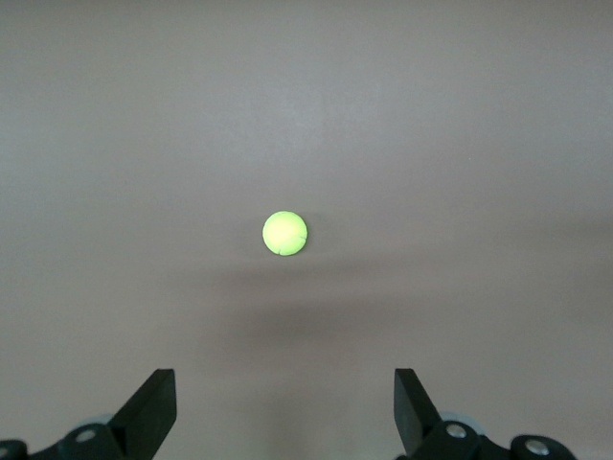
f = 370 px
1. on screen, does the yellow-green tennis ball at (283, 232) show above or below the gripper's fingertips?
In the photo, the yellow-green tennis ball at (283, 232) is above the gripper's fingertips.
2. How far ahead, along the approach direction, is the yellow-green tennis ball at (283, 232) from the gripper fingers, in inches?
15.0 in from the fingertips.
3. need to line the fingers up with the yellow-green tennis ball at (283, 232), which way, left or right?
Left for the yellow-green tennis ball at (283, 232).
